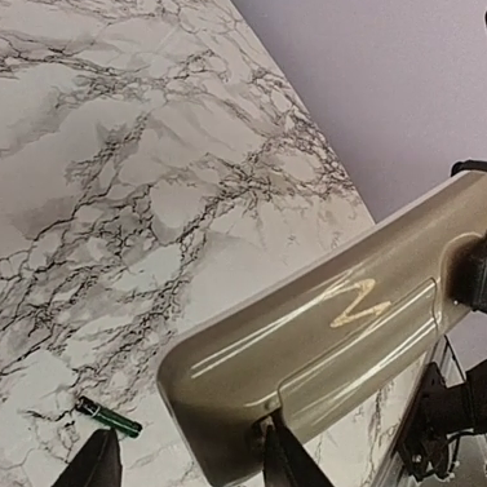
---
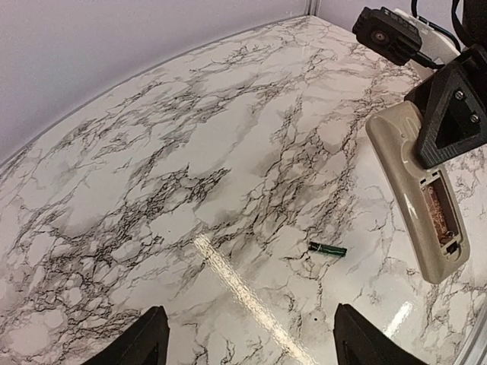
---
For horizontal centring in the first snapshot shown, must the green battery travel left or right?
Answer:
right
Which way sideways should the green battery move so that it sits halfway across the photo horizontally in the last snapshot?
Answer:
left
